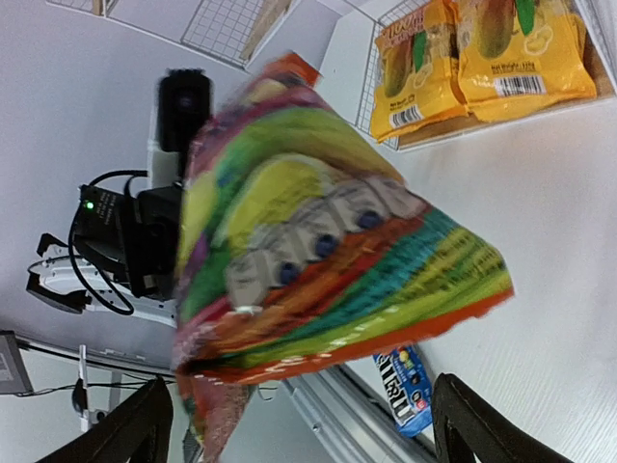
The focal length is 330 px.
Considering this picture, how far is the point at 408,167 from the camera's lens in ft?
1.380

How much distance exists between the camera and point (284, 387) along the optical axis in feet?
1.694

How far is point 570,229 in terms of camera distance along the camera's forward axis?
0.216m

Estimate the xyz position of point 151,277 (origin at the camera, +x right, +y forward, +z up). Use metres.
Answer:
(-0.099, 0.202, -0.030)

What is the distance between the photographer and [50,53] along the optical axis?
514mm

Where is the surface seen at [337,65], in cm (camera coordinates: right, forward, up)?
(8.3, 69.6, 38.4)

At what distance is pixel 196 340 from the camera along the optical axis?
0.212 feet

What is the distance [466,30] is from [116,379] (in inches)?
38.50

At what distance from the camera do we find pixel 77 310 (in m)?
0.432

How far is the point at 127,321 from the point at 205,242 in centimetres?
78.0

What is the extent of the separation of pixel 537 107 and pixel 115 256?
40.0cm

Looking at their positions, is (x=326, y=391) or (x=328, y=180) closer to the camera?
(x=328, y=180)

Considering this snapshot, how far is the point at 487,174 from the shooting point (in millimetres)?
307

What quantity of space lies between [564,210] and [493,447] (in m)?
0.257

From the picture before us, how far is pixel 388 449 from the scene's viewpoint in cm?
30.3

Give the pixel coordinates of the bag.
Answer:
(318, 251)

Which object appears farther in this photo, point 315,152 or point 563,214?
point 563,214

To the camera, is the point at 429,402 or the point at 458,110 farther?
the point at 458,110
